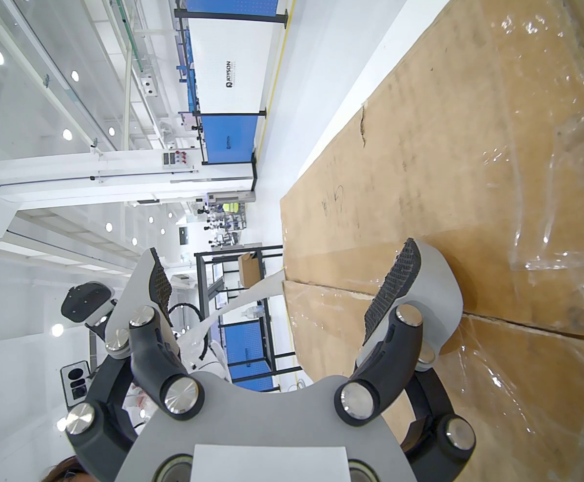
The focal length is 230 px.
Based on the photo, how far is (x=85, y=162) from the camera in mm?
2942

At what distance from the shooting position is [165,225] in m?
5.750

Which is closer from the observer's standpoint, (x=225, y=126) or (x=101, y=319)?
(x=101, y=319)

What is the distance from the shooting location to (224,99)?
3117 millimetres

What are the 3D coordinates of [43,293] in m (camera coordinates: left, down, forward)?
(4.467, 0.951, 3.726)

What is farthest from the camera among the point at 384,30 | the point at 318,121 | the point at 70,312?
the point at 318,121

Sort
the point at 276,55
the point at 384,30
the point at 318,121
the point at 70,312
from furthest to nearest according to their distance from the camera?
the point at 276,55, the point at 318,121, the point at 384,30, the point at 70,312

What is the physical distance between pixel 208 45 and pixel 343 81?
1929 millimetres

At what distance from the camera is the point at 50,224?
366.0 centimetres

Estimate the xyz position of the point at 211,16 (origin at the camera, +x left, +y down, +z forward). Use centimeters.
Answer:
(81.0, -226.4, 214.4)

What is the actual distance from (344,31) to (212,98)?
2287mm

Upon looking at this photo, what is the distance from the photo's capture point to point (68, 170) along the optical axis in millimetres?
2865

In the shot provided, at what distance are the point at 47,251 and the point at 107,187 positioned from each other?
1560 mm

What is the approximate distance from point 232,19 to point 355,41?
1717 mm

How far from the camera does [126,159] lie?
310.3 cm

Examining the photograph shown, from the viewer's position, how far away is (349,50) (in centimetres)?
141.1

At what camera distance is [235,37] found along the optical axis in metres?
2.406

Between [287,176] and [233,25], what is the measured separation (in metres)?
1.690

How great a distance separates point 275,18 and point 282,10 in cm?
11.0

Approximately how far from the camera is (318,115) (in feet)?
6.305

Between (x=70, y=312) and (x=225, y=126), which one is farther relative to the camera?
(x=225, y=126)

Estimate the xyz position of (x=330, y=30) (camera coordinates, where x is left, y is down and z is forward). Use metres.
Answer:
(-0.271, -1.502, 1.571)

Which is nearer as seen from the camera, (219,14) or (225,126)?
(219,14)
